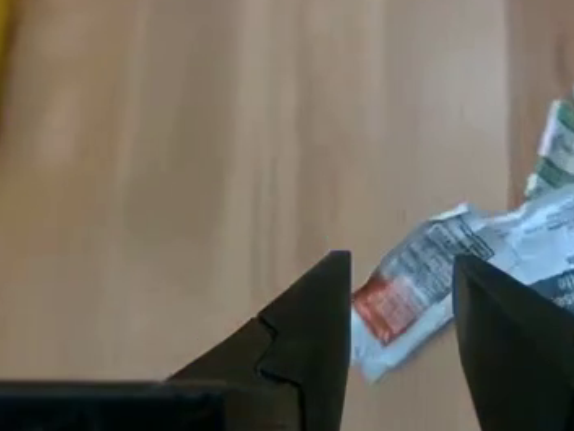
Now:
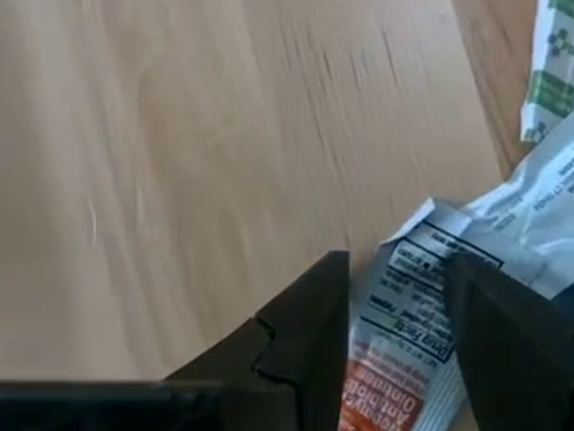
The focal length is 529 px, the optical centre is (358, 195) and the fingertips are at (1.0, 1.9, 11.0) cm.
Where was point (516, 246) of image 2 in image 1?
[507, 248]
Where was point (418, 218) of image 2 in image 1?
[454, 213]
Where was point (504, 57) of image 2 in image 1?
[528, 133]
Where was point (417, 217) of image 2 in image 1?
[453, 211]
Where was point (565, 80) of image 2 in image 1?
[557, 165]
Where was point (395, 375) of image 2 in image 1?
[407, 298]
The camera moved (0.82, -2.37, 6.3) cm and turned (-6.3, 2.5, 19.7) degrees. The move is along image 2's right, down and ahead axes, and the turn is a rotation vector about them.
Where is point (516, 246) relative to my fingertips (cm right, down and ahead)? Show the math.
In image 1: (507, 248)
Lens distortion: small
With the camera's turn undone = (507, 248) rotated by (6.3, -2.5, -19.7) degrees = (482, 142)
Shift in y = 142 - 246 = -104 px
Pixels from centre = 142 - 195 = -53 px
Depth = (focal length · move down - pixels from centre · move ahead) / shift = (529 · (-2.37) - (-53) · 6.3) / (-104) = (-1253.73 - (-333.9)) / (-104) = -919.83 / (-104) = 8.8 cm
Right of the camera = (x - centre x) · depth / focal length = (516 - 358) · 8.8 / 529 = 2.6 cm
Down from the camera = (y - centre y) · depth / focal length = (246 - 195) · 8.8 / 529 = 0.8 cm
From the fingertips = (right, down, depth) - fingertips = (2.6, 0.8, 8.8) - (1.0, 1.9, 11.0) = (1.6, -1.1, -2.2) cm
Is that point where the fingertips would close? maybe
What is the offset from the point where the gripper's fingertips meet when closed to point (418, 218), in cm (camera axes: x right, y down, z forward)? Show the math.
In image 1: (454, 213)
Lens distortion: small
With the camera's turn undone = (454, 213) rotated by (6.3, -2.5, -19.7) degrees = (422, 126)
Shift in y = 126 - 218 = -92 px
Pixels from centre = 126 - 195 = -69 px
Depth = (focal length · move down - pixels from centre · move ahead) / shift = (529 · (-2.37) - (-69) · 6.3) / (-92) = (-1253.73 - (-434.7)) / (-92) = -819.03 / (-92) = 8.9 cm
Right of the camera = (x - centre x) · depth / focal length = (418 - 358) · 8.9 / 529 = 1.0 cm
Down from the camera = (y - centre y) · depth / focal length = (218 - 195) · 8.9 / 529 = 0.4 cm
From the fingertips = (right, down, depth) - fingertips = (1.0, 0.4, 8.9) - (1.0, 1.9, 11.0) = (0.0, -1.5, -2.1) cm
Is that point where the fingertips would close? no
